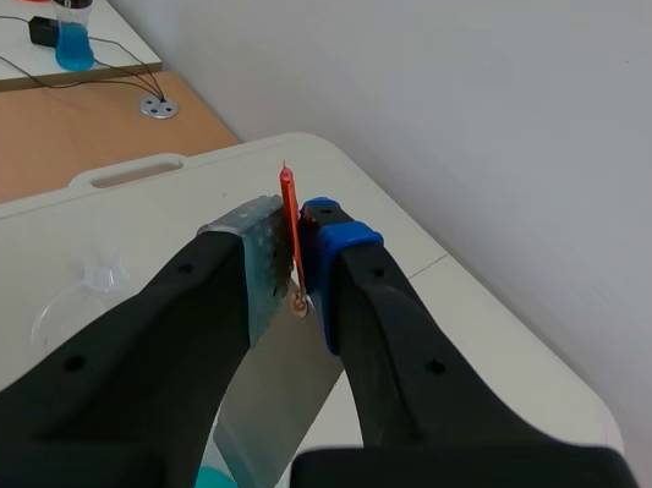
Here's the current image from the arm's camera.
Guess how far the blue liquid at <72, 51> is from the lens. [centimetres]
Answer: 95.3
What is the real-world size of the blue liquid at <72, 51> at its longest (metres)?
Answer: 0.090
